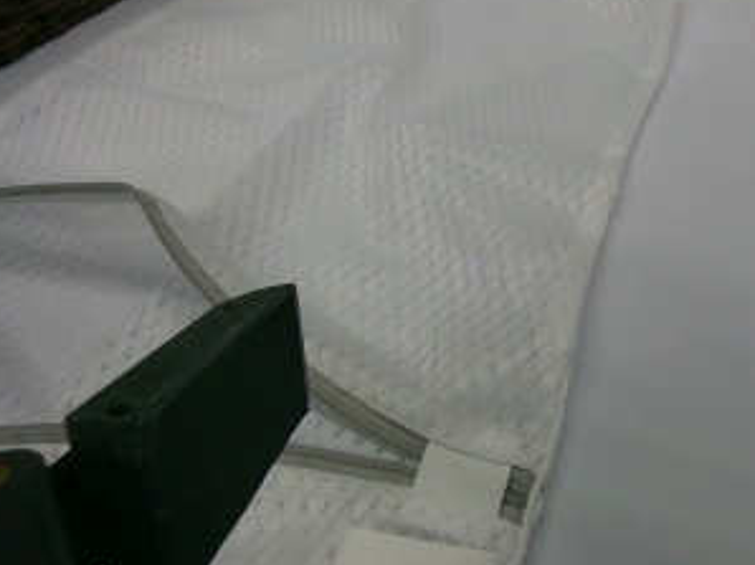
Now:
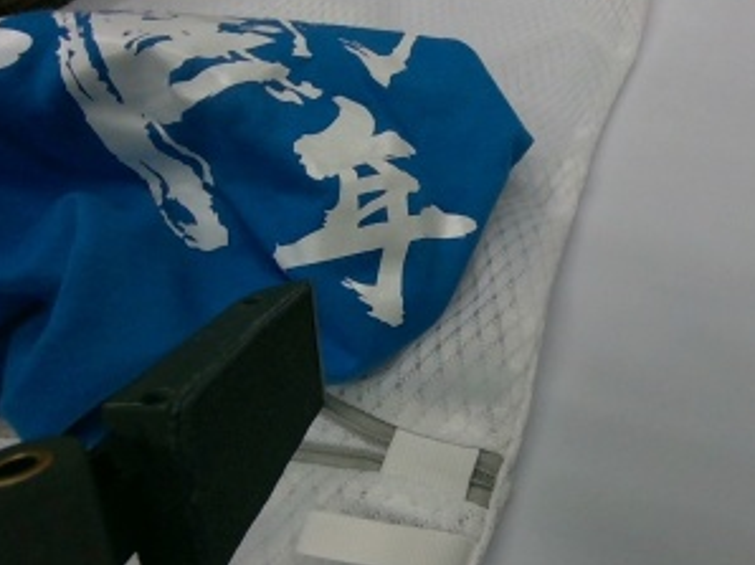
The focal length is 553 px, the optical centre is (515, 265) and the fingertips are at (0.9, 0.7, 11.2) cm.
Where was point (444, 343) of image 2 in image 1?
[477, 359]
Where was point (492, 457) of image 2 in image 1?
[525, 474]
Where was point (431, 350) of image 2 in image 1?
[465, 366]
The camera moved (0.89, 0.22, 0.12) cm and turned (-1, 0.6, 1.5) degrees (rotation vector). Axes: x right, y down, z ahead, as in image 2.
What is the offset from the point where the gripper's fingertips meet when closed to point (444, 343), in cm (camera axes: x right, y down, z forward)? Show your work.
Match in image 1: (477, 359)
Lens distortion: small
Corrected for the turn = (477, 359) rotated by (1, -0.6, -1.5) degrees = (474, 350)
Disparity in x = 474 - 444 = 30 px
Pixels from centre = 474 - 515 = -41 px
Depth = (focal length * move right - pixels from centre * move ahead) / disparity = (553 * 0.89 - (-41) * 0.12) / 30 = (492.17 - (-4.92)) / 30 = 497.09 / 30 = 16.6 cm
Right of the camera = (x - centre x) * depth / focal length = (444 - 515) * 16.6 / 553 = -2.1 cm
Down from the camera = (y - centre y) * depth / focal length = (343 - 265) * 16.6 / 553 = 2.3 cm
Offset = (right, down, depth) - fingertips = (-2.1, 2.3, 16.6) - (0.9, 0.7, 11.2) = (-3.0, 1.6, 5.4) cm
Is that point where the fingertips would close? no
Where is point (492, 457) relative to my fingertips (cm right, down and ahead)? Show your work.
Match in image 1: (525, 474)
Lens distortion: small
Corrected for the turn = (525, 474) rotated by (1, -0.6, -1.5) degrees = (524, 463)
Disparity in x = 524 - 492 = 32 px
Pixels from centre = 524 - 515 = 9 px
Depth = (focal length * move right - pixels from centre * move ahead) / disparity = (553 * 0.89 - 9 * 0.12) / 32 = (492.17 - 1.08) / 32 = 491.09 / 32 = 15.3 cm
Right of the camera = (x - centre x) * depth / focal length = (492 - 515) * 15.3 / 553 = -0.6 cm
Down from the camera = (y - centre y) * depth / focal length = (457 - 265) * 15.3 / 553 = 5.3 cm
Offset = (right, down, depth) - fingertips = (-0.6, 5.3, 15.3) - (0.9, 0.7, 11.2) = (-1.5, 4.6, 4.1) cm
Is that point where the fingertips would close? no
